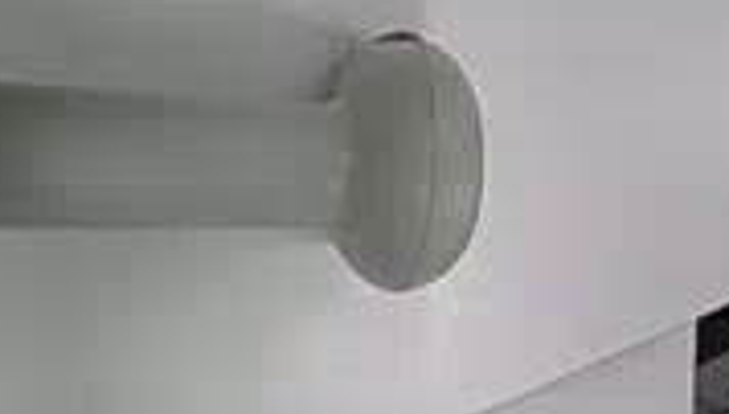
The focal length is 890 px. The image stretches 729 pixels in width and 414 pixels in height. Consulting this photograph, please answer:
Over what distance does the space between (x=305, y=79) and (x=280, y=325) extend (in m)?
0.075

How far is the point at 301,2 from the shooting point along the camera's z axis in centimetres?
26.8

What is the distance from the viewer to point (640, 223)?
1.252 feet

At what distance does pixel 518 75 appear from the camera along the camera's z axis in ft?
1.058

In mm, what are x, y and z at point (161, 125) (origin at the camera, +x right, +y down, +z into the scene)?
(-42, -18, 206)

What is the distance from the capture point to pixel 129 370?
10.18 inches

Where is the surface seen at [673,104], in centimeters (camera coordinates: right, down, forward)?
(13.7, -4.6, 37.9)

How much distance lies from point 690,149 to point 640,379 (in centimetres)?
14.7

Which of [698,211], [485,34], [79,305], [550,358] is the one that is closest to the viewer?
[79,305]

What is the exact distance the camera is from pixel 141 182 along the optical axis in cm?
20.4

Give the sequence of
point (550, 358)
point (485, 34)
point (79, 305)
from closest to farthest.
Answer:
point (79, 305), point (485, 34), point (550, 358)

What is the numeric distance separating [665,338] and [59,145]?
0.376 metres

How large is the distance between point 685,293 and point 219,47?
0.263m

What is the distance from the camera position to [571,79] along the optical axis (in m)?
0.339

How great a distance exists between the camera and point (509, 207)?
1.086 ft

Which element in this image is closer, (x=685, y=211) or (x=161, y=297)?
(x=161, y=297)

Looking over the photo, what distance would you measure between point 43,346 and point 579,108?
0.205 m

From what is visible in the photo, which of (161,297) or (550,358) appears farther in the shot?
(550,358)

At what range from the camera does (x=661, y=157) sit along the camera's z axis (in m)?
0.381

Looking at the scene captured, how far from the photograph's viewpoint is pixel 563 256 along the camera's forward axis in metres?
0.354

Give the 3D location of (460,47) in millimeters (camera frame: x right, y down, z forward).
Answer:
(34, -55, 305)

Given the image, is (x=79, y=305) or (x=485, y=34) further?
(x=485, y=34)

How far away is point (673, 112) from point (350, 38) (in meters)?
0.174
